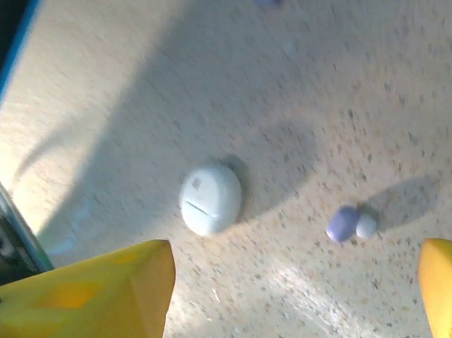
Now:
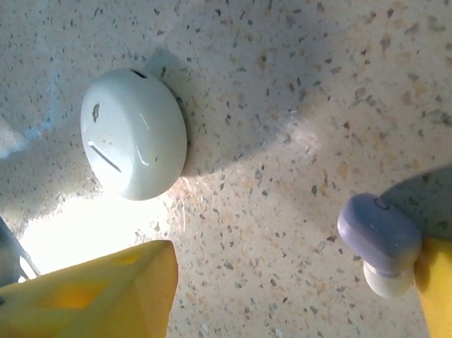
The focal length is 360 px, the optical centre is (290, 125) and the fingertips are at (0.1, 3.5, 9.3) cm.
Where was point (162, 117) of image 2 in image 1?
[232, 187]
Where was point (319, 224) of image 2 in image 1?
[311, 237]
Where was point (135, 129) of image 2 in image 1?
[219, 190]
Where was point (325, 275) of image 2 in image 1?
[314, 266]
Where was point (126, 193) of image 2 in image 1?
[205, 229]
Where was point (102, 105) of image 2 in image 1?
[202, 179]
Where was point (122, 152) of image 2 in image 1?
[209, 204]
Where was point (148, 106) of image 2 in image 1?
[227, 180]
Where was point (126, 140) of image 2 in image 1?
[213, 198]
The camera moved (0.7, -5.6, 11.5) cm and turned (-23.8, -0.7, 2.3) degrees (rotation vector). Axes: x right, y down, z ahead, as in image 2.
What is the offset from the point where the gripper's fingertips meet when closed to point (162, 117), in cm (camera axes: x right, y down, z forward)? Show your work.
Match in image 1: (232, 187)
Lens distortion: small
Corrected for the turn = (232, 187) rotated by (23.8, 0.7, -2.3) degrees = (235, 37)
Disparity in y = 37 - 117 = -80 px
Pixels from centre = 37 - 125 = -88 px
Depth = (focal length * move down - pixels from centre * move ahead) / disparity = (360 * (-5.6) - (-88) * 11.5) / (-80) = (-2016 - (-1012)) / (-80) = -1004 / (-80) = 12.6 cm
Right of the camera = (x - centre x) * depth / focal length = (162 - 290) * 12.6 / 360 = -4.5 cm
Down from the camera = (y - centre y) * depth / focal length = (117 - 125) * 12.6 / 360 = -0.3 cm
From the fingertips = (right, down, depth) - fingertips = (-4.5, -0.3, 12.6) - (0.1, 3.5, 9.3) = (-4.6, -3.8, 3.3) cm
Would the fingertips close on that exact spot? no
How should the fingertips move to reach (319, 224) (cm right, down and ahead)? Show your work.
Match in image 1: (311, 237)
Lens distortion: small
Corrected for the turn = (311, 237) rotated by (23.8, 0.7, -2.3) degrees = (316, 83)
Disparity in y = 83 - 224 = -141 px
Pixels from centre = 83 - 125 = -42 px
Depth = (focal length * move down - pixels from centre * move ahead) / disparity = (360 * (-5.6) - (-42) * 11.5) / (-141) = (-2016 - (-483)) / (-141) = -1533 / (-141) = 10.9 cm
Right of the camera = (x - centre x) * depth / focal length = (319 - 290) * 10.9 / 360 = 0.9 cm
Down from the camera = (y - centre y) * depth / focal length = (224 - 125) * 10.9 / 360 = 3.0 cm
From the fingertips = (right, down, depth) - fingertips = (0.9, 3.0, 10.9) - (0.1, 3.5, 9.3) = (0.8, -0.5, 1.6) cm
Would the fingertips close on that exact spot? no
